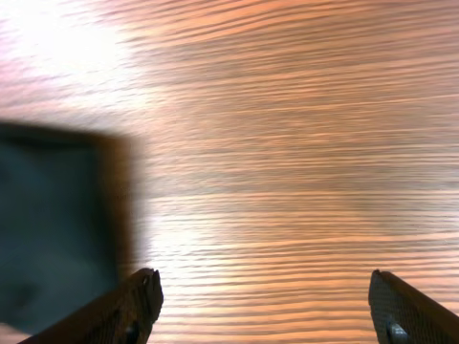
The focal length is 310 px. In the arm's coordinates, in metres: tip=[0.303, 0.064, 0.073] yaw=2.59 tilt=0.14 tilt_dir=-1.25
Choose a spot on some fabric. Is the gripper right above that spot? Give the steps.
Fabric: pixel (39, 262)
Spot straight below the gripper: (281, 180)
Gap right in the picture ≈ -0.173 m
Gap up in the picture ≈ -0.074 m
Picture right, in the arm's axes = (cos(yaw), sin(yaw)) = (cos(2.59), sin(2.59)) = (-0.852, 0.524)
Picture up, in the arm's axes = (-sin(yaw), cos(yaw)) = (-0.524, -0.852)
Move = gap right · picture right + gap up · picture up = -0.173 · (-0.852, 0.524) + (-0.074) · (-0.524, -0.852) = (0.186, -0.028) m
Target = tip + move = (0.303, 0.064) + (0.186, -0.028) = (0.489, 0.036) m
Distance to move = √(0.186² + (-0.028)²) = 0.188 m
Lined up (within 0.02 m)? 0.188 ≥ 0.02, so no
